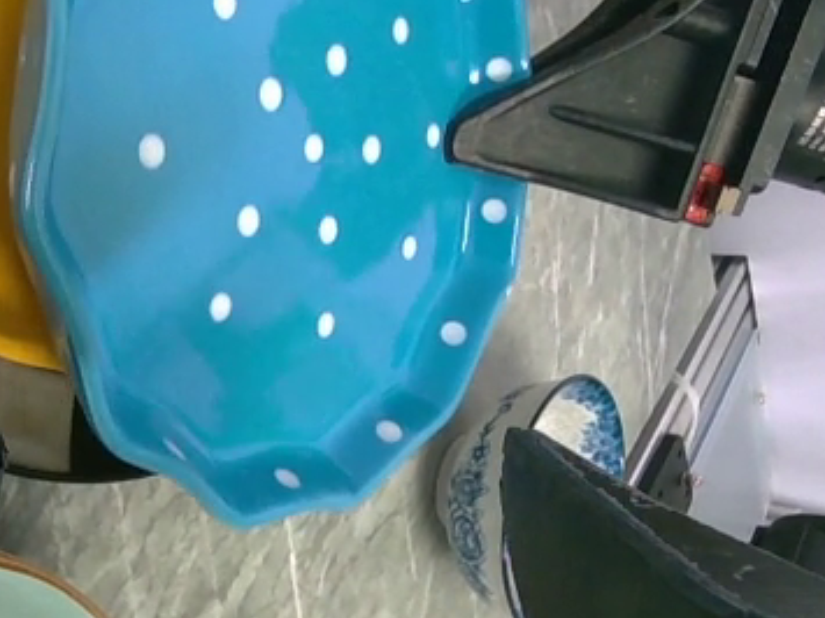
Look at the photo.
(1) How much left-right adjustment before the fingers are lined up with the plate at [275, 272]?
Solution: Right 0.002 metres
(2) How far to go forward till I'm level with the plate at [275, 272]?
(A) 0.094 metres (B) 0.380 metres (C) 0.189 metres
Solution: A
